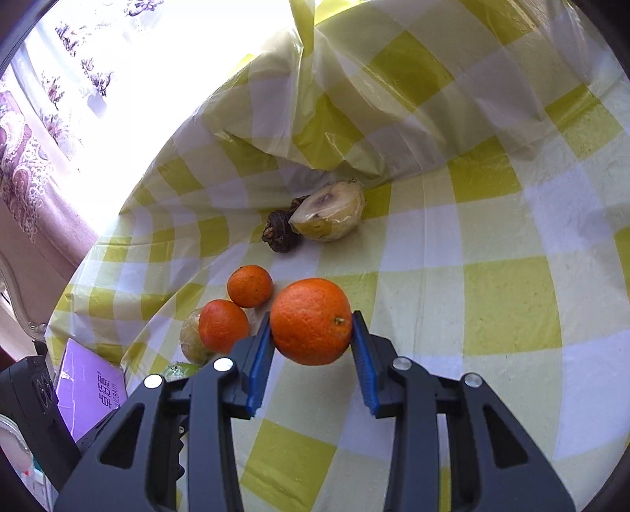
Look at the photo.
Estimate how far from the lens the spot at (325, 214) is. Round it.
18 centimetres

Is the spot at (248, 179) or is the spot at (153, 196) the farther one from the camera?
the spot at (153, 196)

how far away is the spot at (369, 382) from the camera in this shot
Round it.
7 centimetres

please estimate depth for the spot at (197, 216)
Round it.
33 centimetres

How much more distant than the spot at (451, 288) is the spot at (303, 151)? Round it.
7 centimetres

